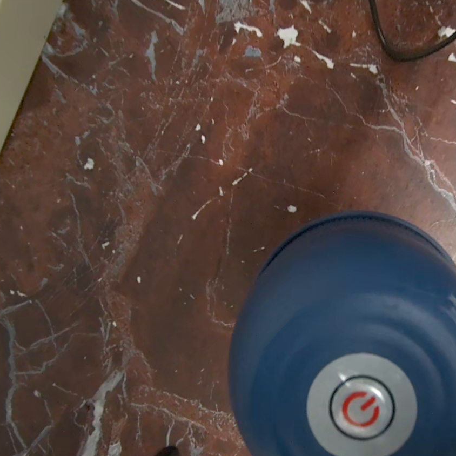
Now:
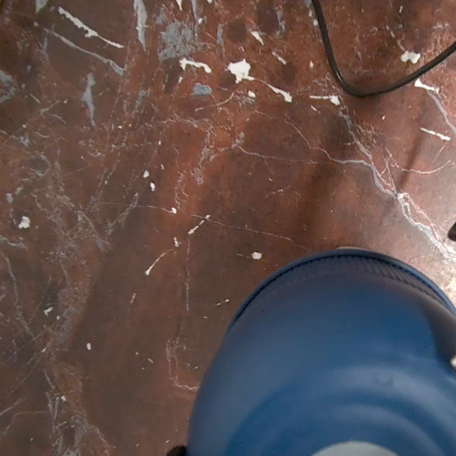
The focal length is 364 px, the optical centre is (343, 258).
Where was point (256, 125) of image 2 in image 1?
[299, 88]
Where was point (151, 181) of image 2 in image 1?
[202, 134]
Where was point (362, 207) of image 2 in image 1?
[390, 171]
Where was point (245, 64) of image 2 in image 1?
[293, 30]
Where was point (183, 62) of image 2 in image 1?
[237, 26]
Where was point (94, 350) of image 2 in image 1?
[143, 283]
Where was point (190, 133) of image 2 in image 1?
[240, 92]
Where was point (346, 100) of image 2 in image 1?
[383, 70]
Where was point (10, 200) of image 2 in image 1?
[78, 142]
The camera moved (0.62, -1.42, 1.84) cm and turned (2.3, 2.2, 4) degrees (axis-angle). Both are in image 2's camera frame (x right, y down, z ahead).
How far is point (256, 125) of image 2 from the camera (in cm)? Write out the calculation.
In image 1: (299, 88)
Lens distortion: small, but non-square pixels can throw off triangulation
Depth by eye ≈ 17.6 cm
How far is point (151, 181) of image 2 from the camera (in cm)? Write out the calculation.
In image 1: (202, 134)
Lens distortion: small, but non-square pixels can throw off triangulation
Depth by eye ≈ 17.8 cm
